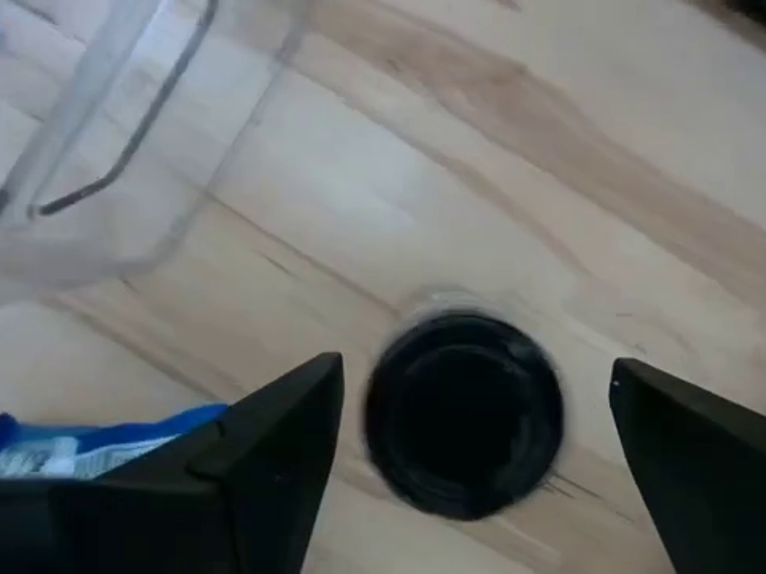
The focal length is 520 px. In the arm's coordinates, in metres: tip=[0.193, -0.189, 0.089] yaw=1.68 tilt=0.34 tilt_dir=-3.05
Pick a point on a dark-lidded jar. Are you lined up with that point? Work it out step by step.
Dark-lidded jar: at (463, 416)
Where the gripper would land: (480, 377)
Gap right in the image ≈ -0.004 m
Gap up in the image ≈ -0.008 m
Image right, in the arm's axes = (cos(yaw), sin(yaw)) = (cos(1.68), sin(1.68)) = (-0.109, 0.994)
Image up, in the arm's axes = (-sin(yaw), cos(yaw)) = (-0.994, -0.109)
Move = gap right * image right + gap up * image up = -0.004 * (-0.109, 0.994) + (-0.008) * (-0.994, -0.109) = (0.008, -0.003) m
Target = tip + move = (0.193, -0.189) + (0.008, -0.003) = (0.201, -0.192) m
Length of the move = sqrt(0.008^2 + (-0.003)^2) = 0.009 m
Lined up (within 0.02 m)? 0.009 < 0.02, so yes
